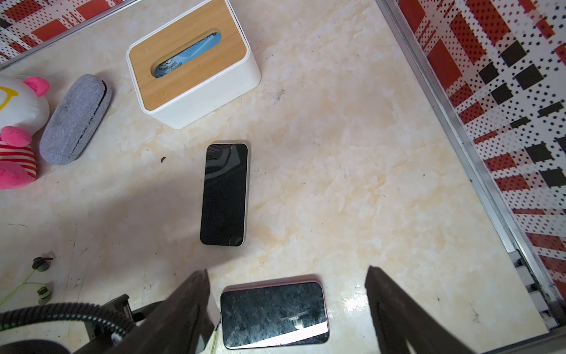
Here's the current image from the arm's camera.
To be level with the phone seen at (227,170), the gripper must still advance 8.7 in.
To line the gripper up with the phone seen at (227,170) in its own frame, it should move 3.7 in left and 1.9 in down.
